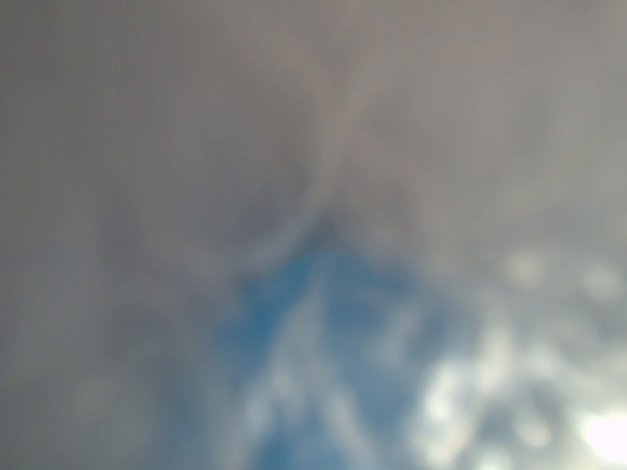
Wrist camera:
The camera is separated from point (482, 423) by 11 centimeters.
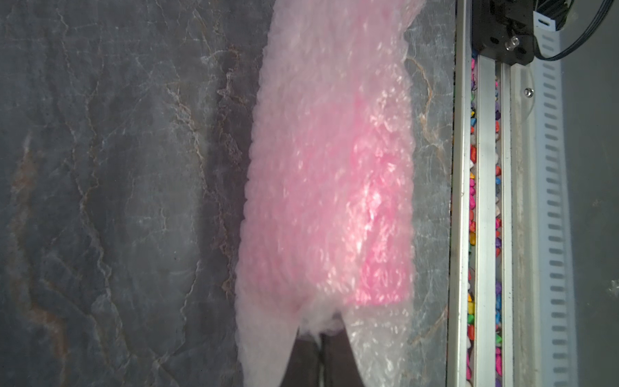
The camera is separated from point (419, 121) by 20 centimeters.
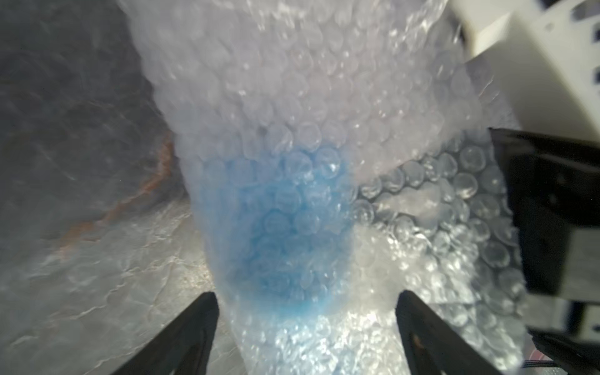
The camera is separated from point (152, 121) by 13 centimeters.
